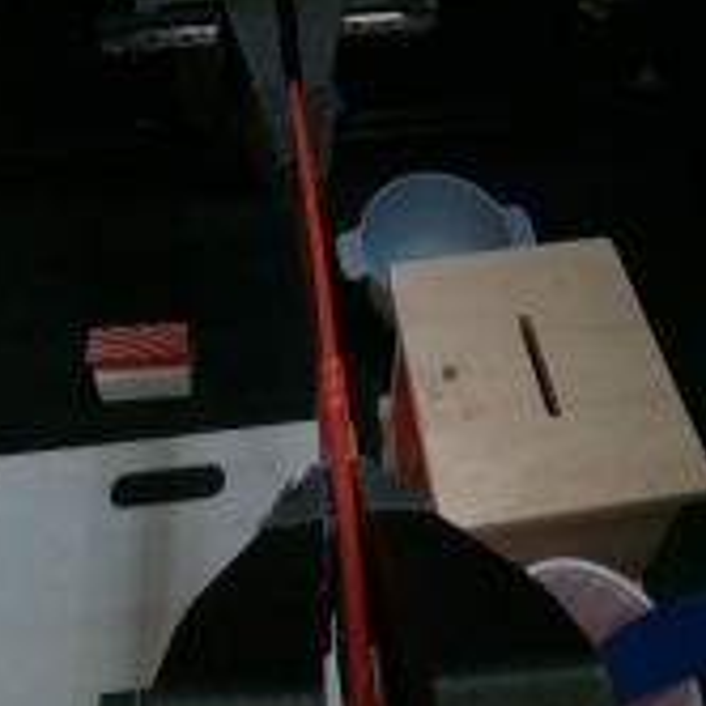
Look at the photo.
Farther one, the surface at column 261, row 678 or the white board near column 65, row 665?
white board near column 65, row 665

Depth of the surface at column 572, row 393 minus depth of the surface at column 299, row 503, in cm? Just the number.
22.9

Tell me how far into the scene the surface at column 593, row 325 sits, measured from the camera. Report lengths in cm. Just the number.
36.9

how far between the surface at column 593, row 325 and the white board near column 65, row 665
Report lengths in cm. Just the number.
33.9

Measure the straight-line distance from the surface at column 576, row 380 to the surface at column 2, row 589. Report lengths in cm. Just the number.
35.8

